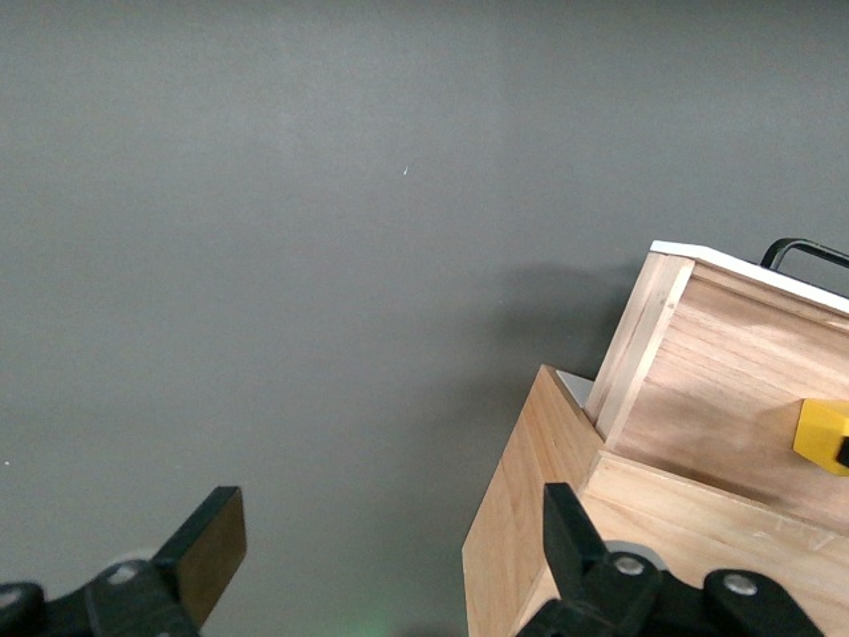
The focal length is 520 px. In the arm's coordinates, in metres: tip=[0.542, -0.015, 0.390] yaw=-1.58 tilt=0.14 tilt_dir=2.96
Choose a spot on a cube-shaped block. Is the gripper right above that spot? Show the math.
Cube-shaped block: at (820, 441)
Where the gripper would land: (427, 300)
Gap right in the picture ≈ 0.330 m
Gap up in the picture ≈ -0.100 m
Picture right, in the arm's axes = (cos(yaw), sin(yaw)) = (cos(-1.58), sin(-1.58)) = (-0.009, -1.000)
Picture up, in the arm's axes = (-sin(yaw), cos(yaw)) = (1.000, -0.009)
Move = gap right × picture right + gap up × picture up = 0.330 × (-0.009, -1.000) + (-0.100) × (1.000, -0.009) = (-0.103, -0.329) m
Target = tip + move = (0.542, -0.015) + (-0.103, -0.329) = (0.439, -0.344) m
Distance to move = √((-0.103)² + (-0.329)²) = 0.345 m
Lined up (within 0.02 m)? 0.345 ≥ 0.02, so no
